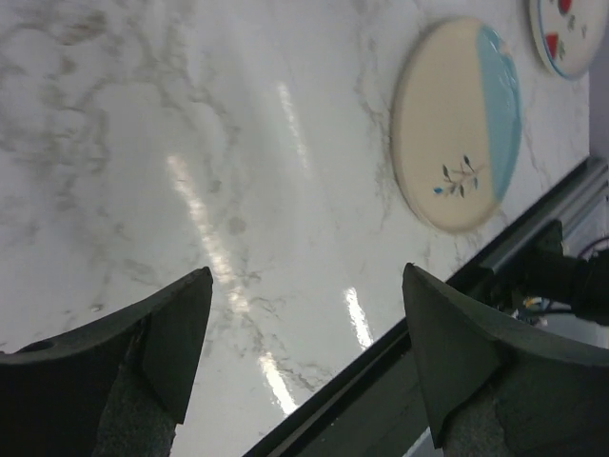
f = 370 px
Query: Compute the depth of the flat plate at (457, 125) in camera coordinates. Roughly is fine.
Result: Around 38 centimeters.
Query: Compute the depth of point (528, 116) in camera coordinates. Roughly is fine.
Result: Around 46 centimeters.
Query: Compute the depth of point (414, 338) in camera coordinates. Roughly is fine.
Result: Around 13 centimeters.
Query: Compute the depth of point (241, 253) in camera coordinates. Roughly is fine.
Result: Around 26 centimeters.
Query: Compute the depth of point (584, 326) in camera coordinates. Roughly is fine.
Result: Around 67 centimeters.
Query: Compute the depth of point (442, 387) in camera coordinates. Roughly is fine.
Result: Around 11 centimeters.
